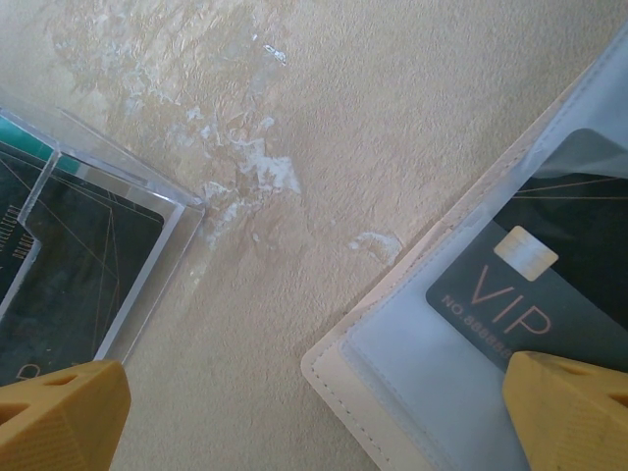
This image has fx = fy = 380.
(1) Which is further off, point [426, 147] or point [559, 201]?
a. point [426, 147] b. point [559, 201]
Solution: a.
(2) Estimate the depth separation of point [248, 291] relative to the card holder located at [411, 388]. In centimeters, please.
Solution: 2.1 cm
(3) What's the camera's distance to point [376, 327]?
a. 5.8 cm b. 11.0 cm c. 40.0 cm d. 21.0 cm
Solution: b.
(4) Which of these is closer to the viewer: point [460, 319] or point [352, 100]?
a. point [460, 319] b. point [352, 100]
Solution: a.
(5) the depth at point [468, 285]?
a. 4.8 cm b. 9.8 cm c. 20.1 cm d. 41.1 cm
Solution: b.
(6) Let me check the distance from the card holder located at [411, 388] to point [559, 201].
a. 2.9 cm b. 6.1 cm c. 2.0 cm d. 4.3 cm
Solution: b.
(7) Now find how far point [352, 100] is from point [460, 319].
a. 7.4 cm b. 3.4 cm c. 35.5 cm d. 16.2 cm
Solution: a.
